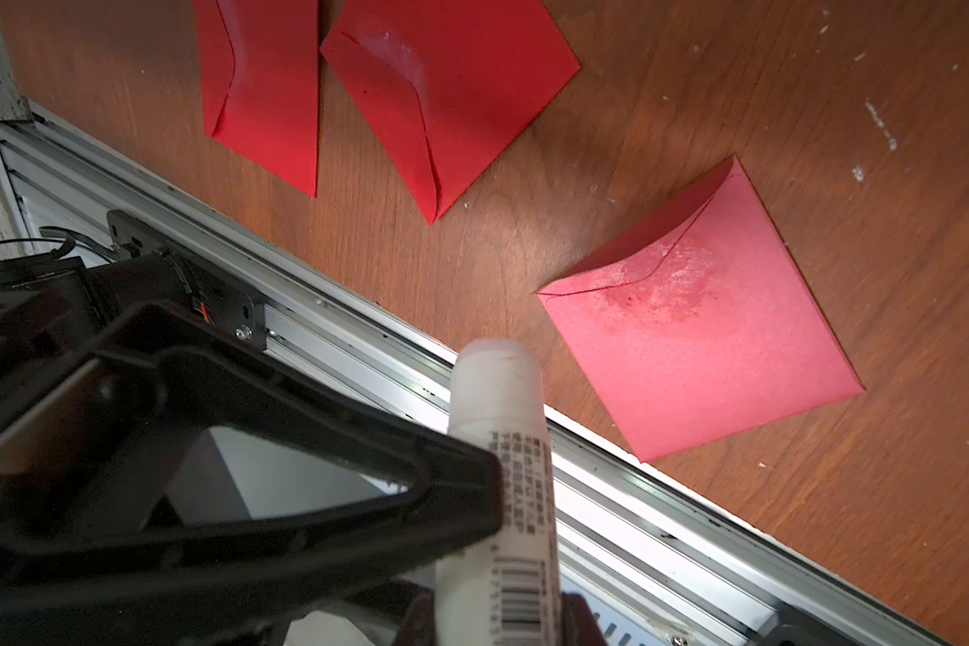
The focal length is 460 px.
In camera coordinates, the red envelope at (686, 314) has a depth of 21 cm.
The estimated width of the red envelope at (686, 314) is 10 cm.
